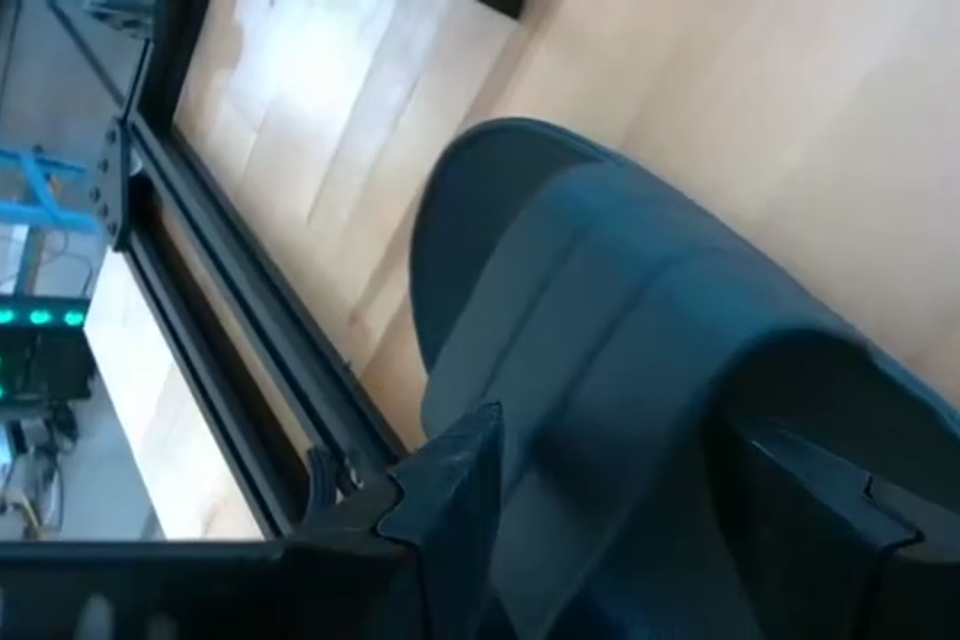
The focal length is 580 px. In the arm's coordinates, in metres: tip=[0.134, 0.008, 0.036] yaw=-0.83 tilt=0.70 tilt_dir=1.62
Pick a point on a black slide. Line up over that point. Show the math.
Black slide: at (674, 392)
Going straight down, the gripper lands at: (590, 426)
Offset right in the picture ~ 0.021 m
Offset up in the picture ~ 0.007 m
Picture right, in the arm's axes = (cos(yaw), sin(yaw)) = (cos(-0.83), sin(-0.83)) = (0.675, -0.738)
Picture up, in the arm's axes = (-sin(yaw), cos(yaw)) = (0.738, 0.675)
Move = offset right * picture right + offset up * picture up = 0.021 * (0.675, -0.738) + 0.007 * (0.738, 0.675) = (0.019, -0.011) m
New position = tip + move = (0.134, 0.008) + (0.019, -0.011) = (0.153, -0.003) m
Length of the move = sqrt(0.019**2 + (-0.011)**2) = 0.022 m
Lined up before moving (within 0.02 m)? 0.022 >= 0.02, so no
